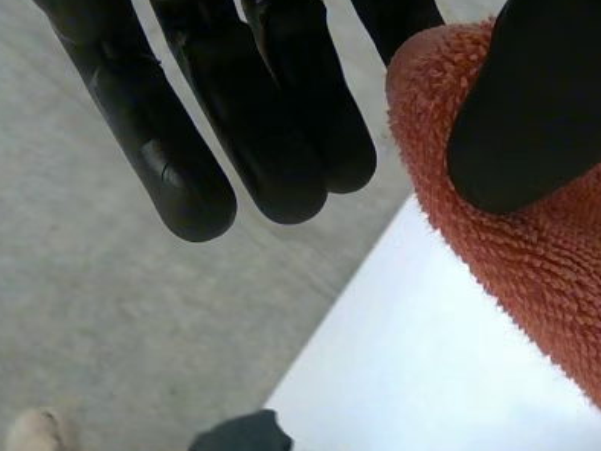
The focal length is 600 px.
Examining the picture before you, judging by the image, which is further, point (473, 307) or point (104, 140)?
point (104, 140)

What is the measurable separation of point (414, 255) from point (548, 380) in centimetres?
31.2

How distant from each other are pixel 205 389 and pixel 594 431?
0.509m

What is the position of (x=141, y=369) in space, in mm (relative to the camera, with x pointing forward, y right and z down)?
(702, -181, 165)

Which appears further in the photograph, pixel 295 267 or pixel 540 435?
pixel 295 267

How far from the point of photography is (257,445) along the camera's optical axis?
0.418 m

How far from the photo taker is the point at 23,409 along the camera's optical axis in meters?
0.665

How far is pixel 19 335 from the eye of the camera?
0.669 metres

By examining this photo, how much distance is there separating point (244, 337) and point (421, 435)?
1.172 ft

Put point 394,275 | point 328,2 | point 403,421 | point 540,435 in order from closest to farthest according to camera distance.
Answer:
point 540,435 < point 403,421 < point 394,275 < point 328,2

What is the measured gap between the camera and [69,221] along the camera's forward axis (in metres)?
0.691

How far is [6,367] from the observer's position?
2.174 ft

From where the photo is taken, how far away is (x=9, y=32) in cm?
68.5

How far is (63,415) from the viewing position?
492mm

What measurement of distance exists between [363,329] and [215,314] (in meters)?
0.195

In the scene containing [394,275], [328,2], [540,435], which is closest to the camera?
[540,435]

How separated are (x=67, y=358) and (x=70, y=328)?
0.033 metres

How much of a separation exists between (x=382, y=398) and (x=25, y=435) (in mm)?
270

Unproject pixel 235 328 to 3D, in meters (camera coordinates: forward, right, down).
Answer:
(0.737, -0.077, 0.125)

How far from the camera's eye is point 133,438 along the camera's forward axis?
695 millimetres

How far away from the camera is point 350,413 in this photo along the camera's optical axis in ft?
1.727

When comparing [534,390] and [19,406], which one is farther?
[19,406]

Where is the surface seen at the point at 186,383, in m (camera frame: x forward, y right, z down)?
(0.716, -0.132, 0.185)
